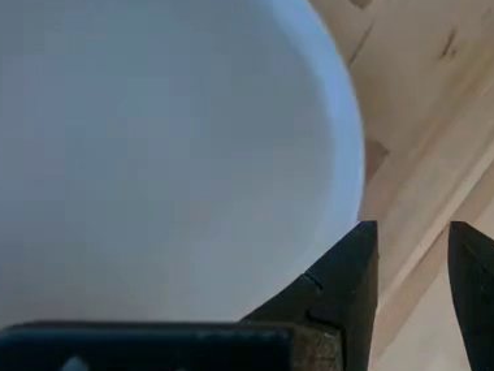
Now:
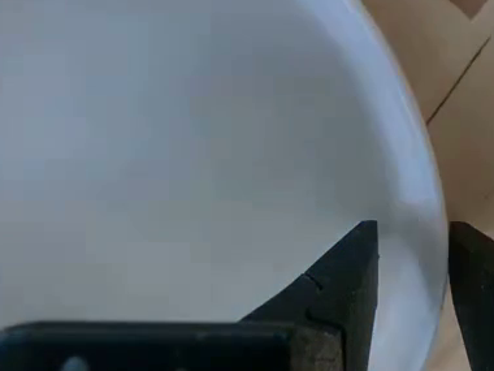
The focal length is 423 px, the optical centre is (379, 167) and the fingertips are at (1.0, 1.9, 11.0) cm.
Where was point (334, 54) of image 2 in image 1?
[294, 46]
